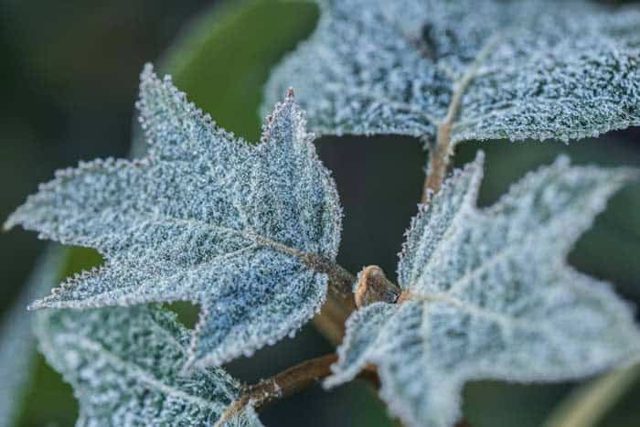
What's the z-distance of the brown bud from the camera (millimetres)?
147

